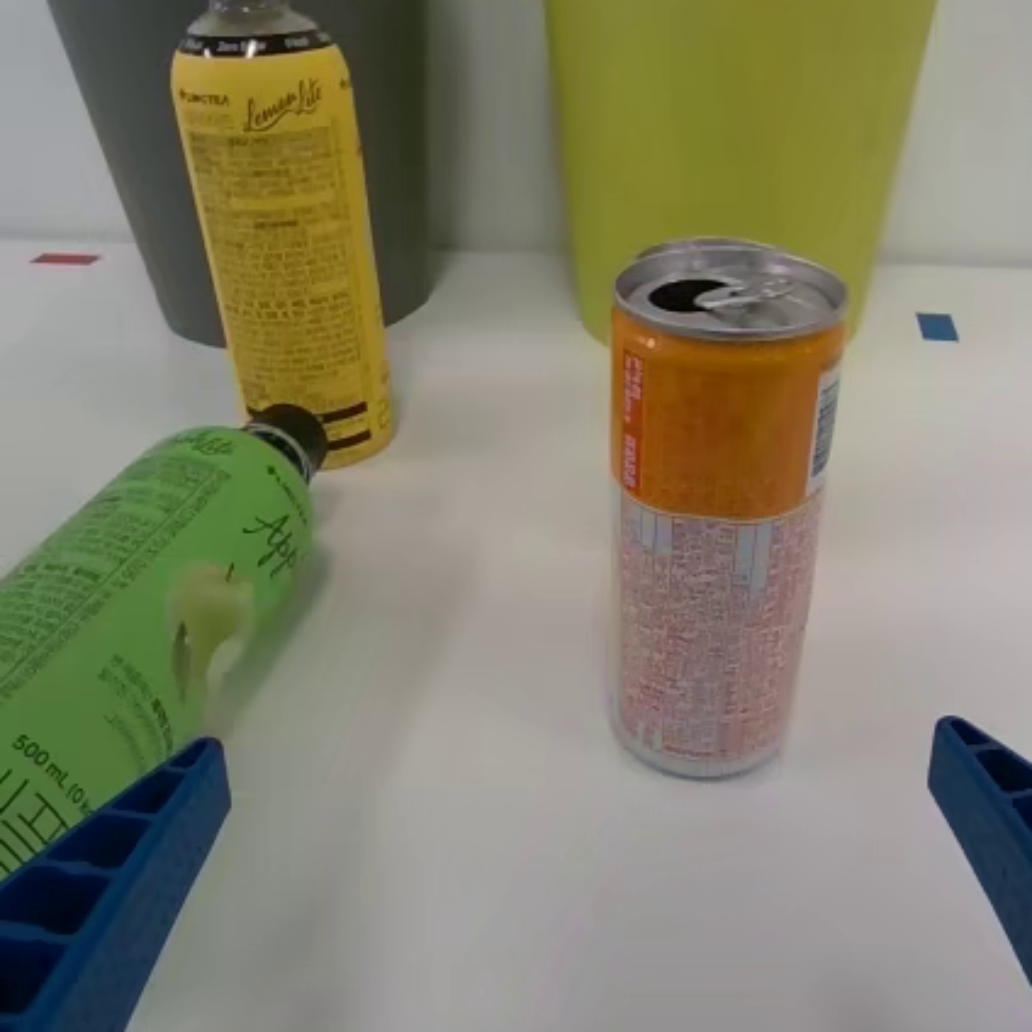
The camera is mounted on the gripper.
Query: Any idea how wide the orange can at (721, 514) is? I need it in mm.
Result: ~47 millimetres
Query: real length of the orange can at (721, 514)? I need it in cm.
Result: ~14.2 centimetres
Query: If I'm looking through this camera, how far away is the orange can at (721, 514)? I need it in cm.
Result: ~21.2 centimetres
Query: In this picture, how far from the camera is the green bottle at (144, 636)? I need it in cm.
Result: ~23.7 centimetres
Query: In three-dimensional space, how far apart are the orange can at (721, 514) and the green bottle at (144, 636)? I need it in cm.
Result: ~14.6 centimetres
